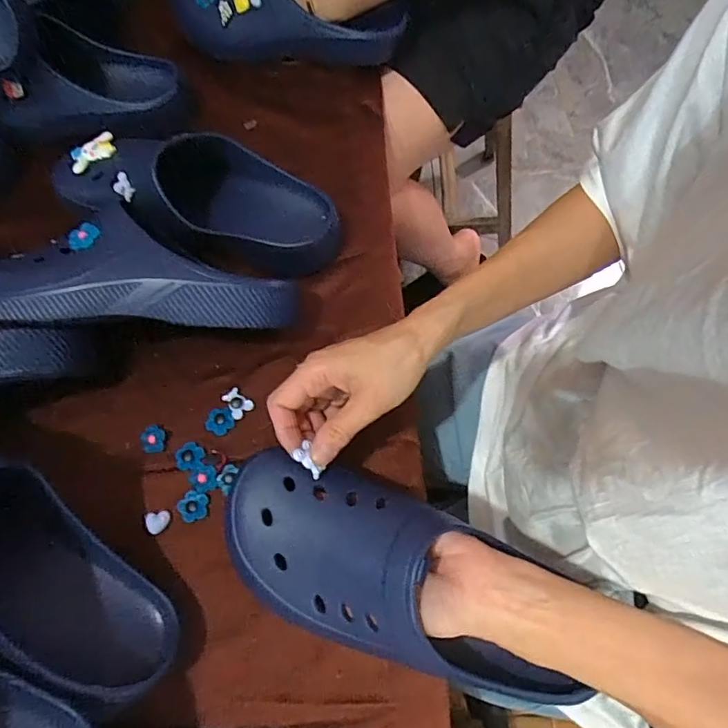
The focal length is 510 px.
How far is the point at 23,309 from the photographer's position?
0.395 m

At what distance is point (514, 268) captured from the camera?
381 millimetres

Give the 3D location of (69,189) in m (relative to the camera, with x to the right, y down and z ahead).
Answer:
(-0.293, -0.174, 0.509)

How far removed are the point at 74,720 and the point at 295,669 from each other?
0.147 m

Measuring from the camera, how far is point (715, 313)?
22.4 cm

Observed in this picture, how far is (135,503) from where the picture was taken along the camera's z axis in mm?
439

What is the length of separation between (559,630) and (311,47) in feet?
2.124

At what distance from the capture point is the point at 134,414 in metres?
0.480

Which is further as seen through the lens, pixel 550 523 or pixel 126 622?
pixel 550 523

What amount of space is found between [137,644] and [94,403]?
0.227m

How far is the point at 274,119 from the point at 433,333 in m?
0.415

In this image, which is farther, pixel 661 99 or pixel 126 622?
pixel 126 622

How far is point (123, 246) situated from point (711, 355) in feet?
1.326

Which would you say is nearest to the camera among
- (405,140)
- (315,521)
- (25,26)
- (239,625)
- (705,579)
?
(705,579)

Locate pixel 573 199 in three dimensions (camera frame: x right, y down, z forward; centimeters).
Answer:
(16.7, -13.1, 40.7)

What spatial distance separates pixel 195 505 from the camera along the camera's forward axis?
1.415 feet

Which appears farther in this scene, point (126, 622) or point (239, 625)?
point (239, 625)

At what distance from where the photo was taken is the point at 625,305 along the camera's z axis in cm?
30.1

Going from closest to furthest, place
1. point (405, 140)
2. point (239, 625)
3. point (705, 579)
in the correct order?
point (705, 579) < point (239, 625) < point (405, 140)

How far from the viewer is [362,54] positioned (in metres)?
0.627

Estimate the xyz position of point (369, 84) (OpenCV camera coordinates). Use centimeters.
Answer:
(0.7, -35.3, 64.6)

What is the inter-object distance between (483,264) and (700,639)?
0.895ft

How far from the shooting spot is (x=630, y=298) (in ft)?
0.975
